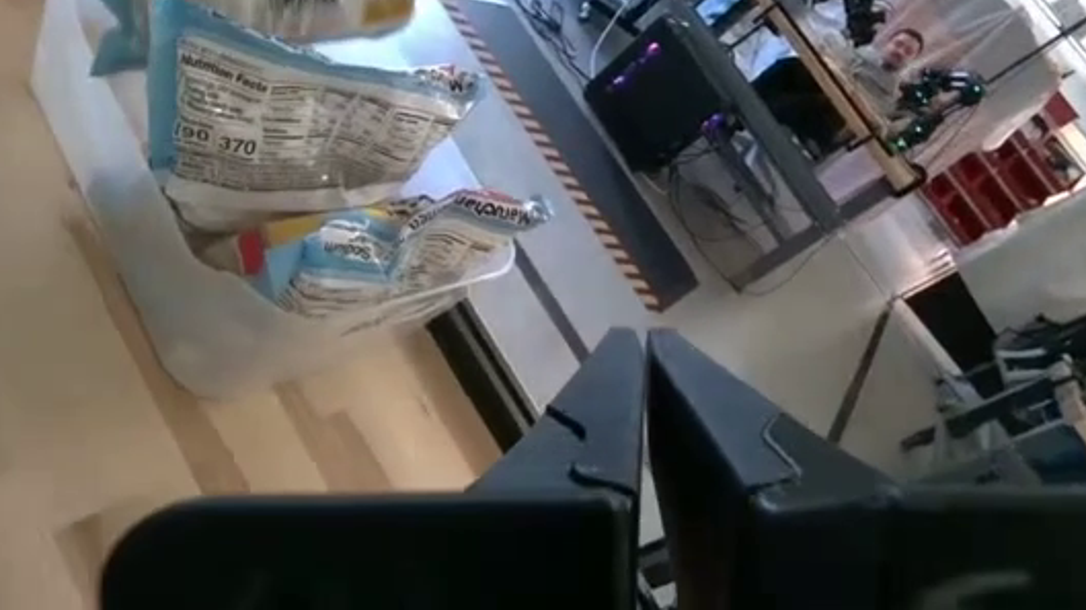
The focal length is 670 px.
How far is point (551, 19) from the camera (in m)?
3.153
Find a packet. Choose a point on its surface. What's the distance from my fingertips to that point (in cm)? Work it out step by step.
Where the fingertips would meet: pixel (656, 355), depth ≈ 10.9 cm
Packet: pixel (294, 134), depth ≈ 25.3 cm
Ahead = object depth - fingertip depth = 25.3 - 10.9 = 14.4 cm
Right of the fingertips ≈ -12.4 cm
Down from the fingertips ≈ -5.9 cm
Distance = √(ahead² + right² + down²) = √(14.4² + (-12.4)² + (-5.9)²) = 19.9 cm
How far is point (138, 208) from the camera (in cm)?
24.4
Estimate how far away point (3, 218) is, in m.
0.246
